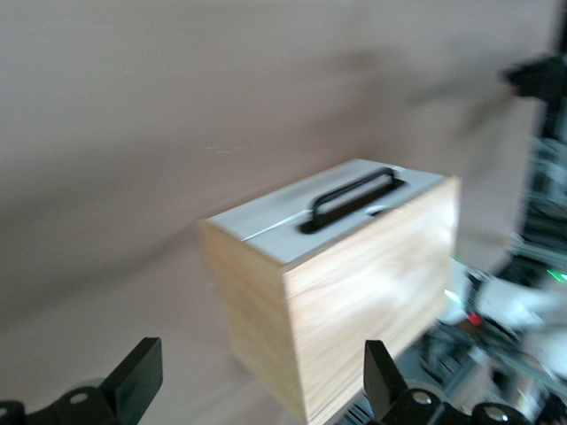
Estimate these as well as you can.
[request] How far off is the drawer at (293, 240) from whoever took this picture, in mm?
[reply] 405
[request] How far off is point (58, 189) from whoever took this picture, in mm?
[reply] 383
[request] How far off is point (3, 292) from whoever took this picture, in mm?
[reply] 375
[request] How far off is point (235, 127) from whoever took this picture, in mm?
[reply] 503
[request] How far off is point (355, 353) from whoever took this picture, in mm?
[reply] 471
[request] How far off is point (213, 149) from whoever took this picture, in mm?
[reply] 490
